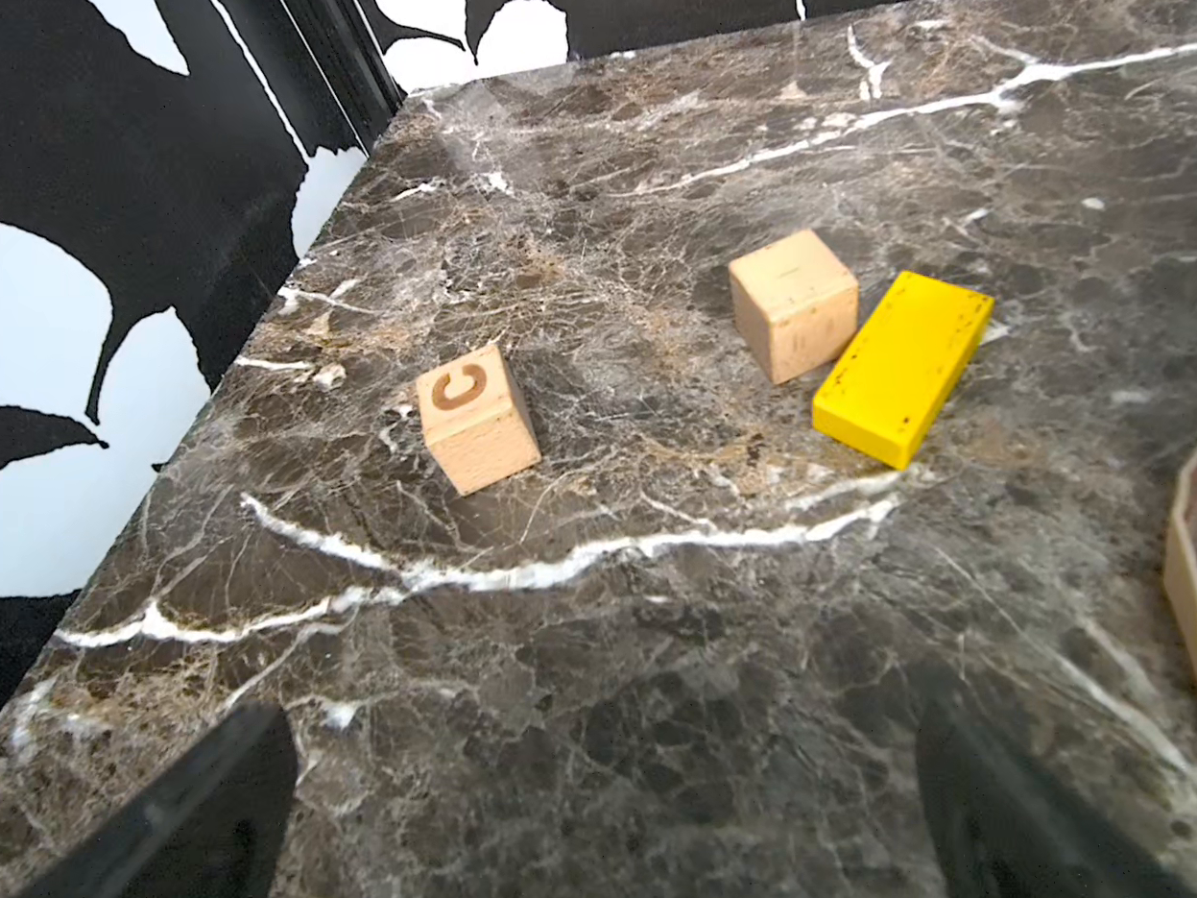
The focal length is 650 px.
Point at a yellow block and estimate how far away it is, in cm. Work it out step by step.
Location: (896, 374)
Edges: (852, 447), (947, 284)
Span in the image = √((947 - 852)² + (447 - 284)²) = 189 px
Real span ≈ 5.9 cm
Distance = focal length × real span / span in the image = 650 × 5.9 / 189 = 20.3 cm
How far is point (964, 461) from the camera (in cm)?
18.0
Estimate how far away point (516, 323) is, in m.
0.266
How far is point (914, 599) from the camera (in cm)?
16.1
